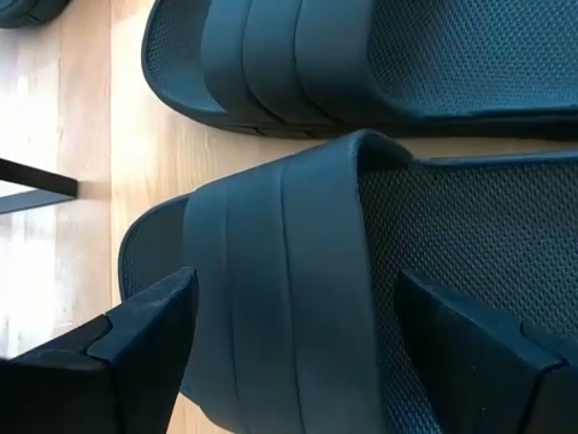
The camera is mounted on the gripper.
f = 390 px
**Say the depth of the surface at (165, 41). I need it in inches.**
From the viewpoint of this photo, the surface at (165, 41) is 6.8 inches away.

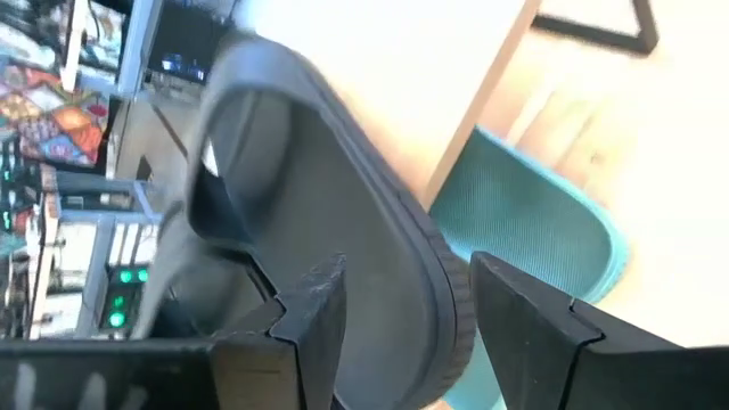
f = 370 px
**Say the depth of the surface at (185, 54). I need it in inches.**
From the viewpoint of this photo, the surface at (185, 54) is 89.4 inches away.

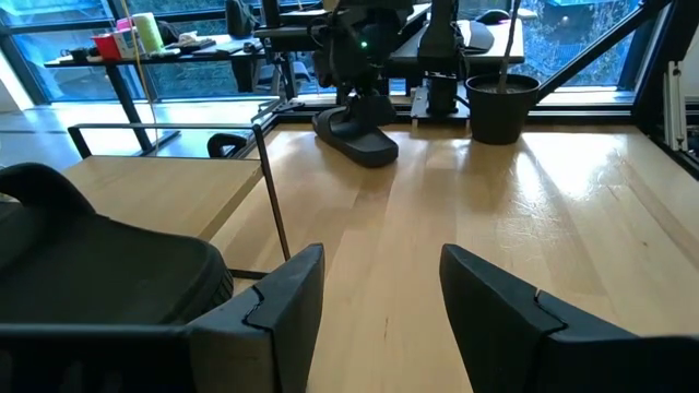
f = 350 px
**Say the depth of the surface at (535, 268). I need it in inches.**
From the viewpoint of this photo, the surface at (535, 268) is 15.0 inches away.

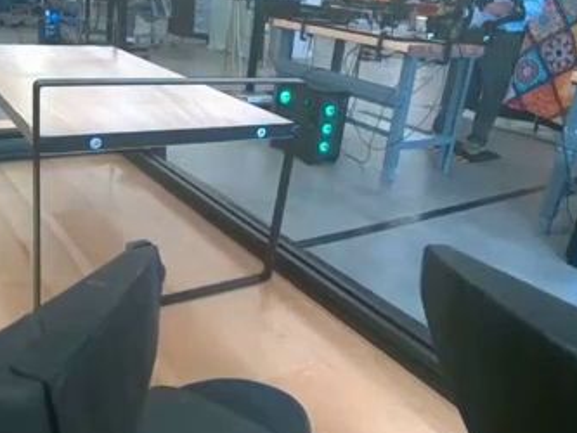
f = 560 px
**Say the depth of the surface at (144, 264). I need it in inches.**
From the viewpoint of this photo, the surface at (144, 264) is 3.7 inches away.

